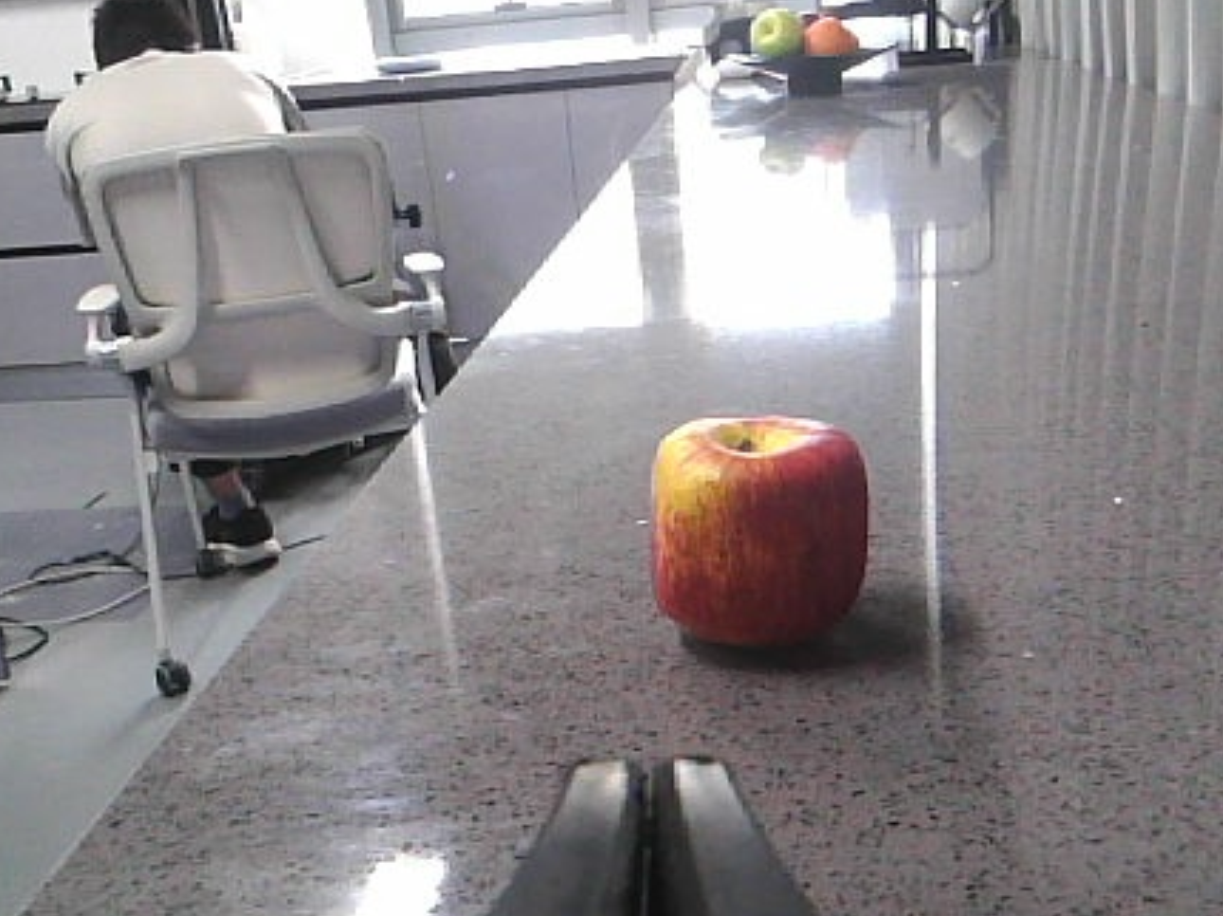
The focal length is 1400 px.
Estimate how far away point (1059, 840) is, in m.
0.32
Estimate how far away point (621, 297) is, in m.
0.94
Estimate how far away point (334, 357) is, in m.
2.28
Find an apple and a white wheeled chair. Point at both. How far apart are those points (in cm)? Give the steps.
Apple: pixel (763, 530), depth ≈ 40.0 cm
White wheeled chair: pixel (254, 268), depth ≈ 211.9 cm
Offset across the image ≈ 72.6 cm
Depth offset = 211.9 - 40.0 = 171.9 cm
Straight-line distance = sqrt(offset across the image^2 + depth offset^2) = sqrt(72.6^2 + 171.9^2) = 186.6 cm
